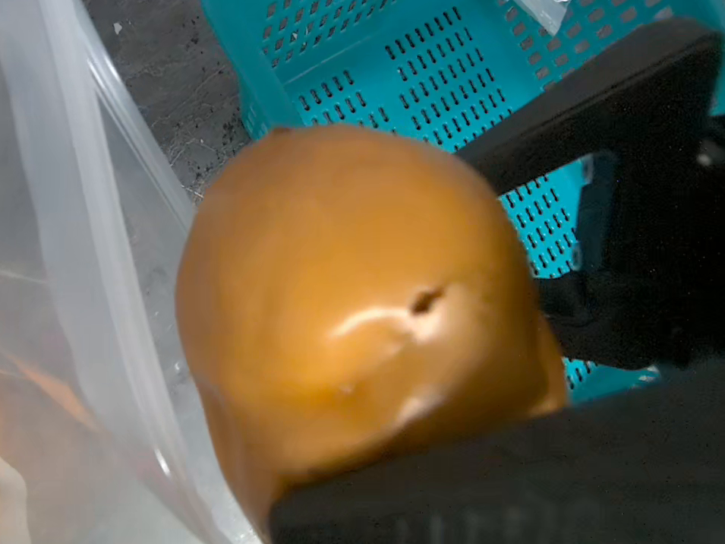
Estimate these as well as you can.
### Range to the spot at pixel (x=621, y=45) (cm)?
10.8

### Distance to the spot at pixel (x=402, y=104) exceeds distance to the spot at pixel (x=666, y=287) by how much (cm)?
23.2

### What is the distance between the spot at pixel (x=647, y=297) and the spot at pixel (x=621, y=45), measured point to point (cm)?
4.7

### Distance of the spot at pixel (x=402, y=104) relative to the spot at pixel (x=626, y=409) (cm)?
32.2

